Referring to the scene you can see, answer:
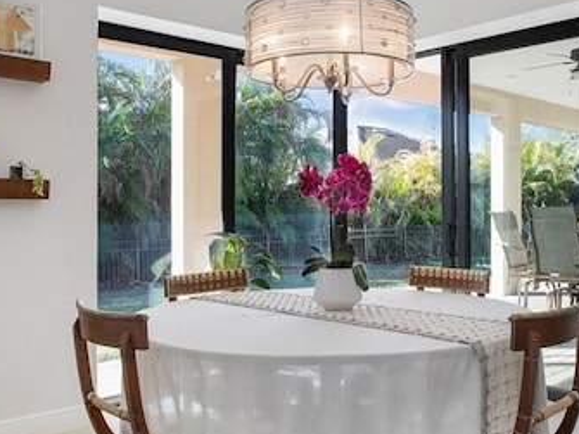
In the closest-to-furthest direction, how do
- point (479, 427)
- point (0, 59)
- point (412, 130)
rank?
point (479, 427), point (0, 59), point (412, 130)

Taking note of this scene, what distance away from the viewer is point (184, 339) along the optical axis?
1.84 meters

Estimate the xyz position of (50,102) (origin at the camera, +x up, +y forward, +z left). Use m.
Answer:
(0.58, 3.47, 1.20)

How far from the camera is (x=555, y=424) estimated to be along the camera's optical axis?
3.41m

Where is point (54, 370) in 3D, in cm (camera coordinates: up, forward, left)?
(-78, 351, 119)

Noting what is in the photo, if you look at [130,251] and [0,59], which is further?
[130,251]

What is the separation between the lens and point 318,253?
15.0ft

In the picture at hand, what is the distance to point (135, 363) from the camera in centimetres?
175

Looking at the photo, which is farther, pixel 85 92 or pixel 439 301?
pixel 85 92

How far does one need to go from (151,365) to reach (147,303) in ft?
7.17

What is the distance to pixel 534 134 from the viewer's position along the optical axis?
3.86 metres

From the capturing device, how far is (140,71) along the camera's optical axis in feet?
13.3

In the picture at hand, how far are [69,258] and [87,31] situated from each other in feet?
3.88

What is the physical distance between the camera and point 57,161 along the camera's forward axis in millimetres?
3491

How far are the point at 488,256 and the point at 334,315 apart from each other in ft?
7.45

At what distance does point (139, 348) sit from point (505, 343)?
3.17ft

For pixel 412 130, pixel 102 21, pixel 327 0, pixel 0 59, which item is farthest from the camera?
pixel 412 130

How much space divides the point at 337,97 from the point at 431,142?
32.2 inches

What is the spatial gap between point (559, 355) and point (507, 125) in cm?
142

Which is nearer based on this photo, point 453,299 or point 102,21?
point 453,299

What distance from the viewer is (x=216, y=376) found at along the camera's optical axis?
1.74m

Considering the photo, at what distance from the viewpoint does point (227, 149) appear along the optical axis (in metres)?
4.36

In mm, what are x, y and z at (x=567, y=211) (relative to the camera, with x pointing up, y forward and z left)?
(29, 3672, -1572)
